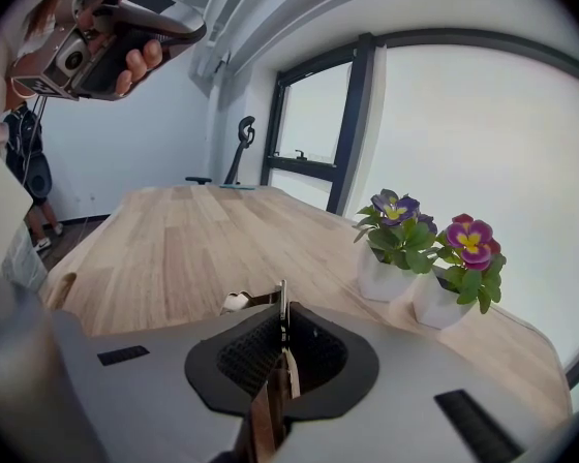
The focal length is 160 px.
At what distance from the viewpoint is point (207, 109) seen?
1579 mm

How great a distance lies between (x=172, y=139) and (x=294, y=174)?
1672 millimetres

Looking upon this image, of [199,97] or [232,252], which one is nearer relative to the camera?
[232,252]

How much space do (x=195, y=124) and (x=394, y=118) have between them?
7.099ft

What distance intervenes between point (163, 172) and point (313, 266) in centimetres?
224.8

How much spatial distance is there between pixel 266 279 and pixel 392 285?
17.3cm

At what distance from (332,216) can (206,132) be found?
2.11m

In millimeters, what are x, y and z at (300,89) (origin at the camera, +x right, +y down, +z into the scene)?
(98, -1172, 1011)

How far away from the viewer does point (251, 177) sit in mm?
1481

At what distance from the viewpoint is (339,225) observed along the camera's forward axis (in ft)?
1.57

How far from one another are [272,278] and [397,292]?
18.0cm

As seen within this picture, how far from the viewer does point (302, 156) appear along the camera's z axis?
1148mm

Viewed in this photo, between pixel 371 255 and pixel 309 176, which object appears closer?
pixel 371 255

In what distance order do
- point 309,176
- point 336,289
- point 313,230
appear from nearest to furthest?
point 336,289 < point 313,230 < point 309,176

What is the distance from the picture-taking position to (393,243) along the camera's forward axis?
0.519 ft

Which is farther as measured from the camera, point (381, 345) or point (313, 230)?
point (313, 230)

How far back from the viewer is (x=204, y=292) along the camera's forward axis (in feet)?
0.56

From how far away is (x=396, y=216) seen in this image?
15.8cm

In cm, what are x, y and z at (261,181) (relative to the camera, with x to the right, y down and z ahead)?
(-29.6, -52.6, 156.5)

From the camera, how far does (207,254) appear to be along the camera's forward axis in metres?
0.24

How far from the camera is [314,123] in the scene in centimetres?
99.0

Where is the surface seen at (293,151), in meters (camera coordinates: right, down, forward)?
(0.034, -0.684, 1.238)

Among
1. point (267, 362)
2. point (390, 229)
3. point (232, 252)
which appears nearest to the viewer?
point (267, 362)
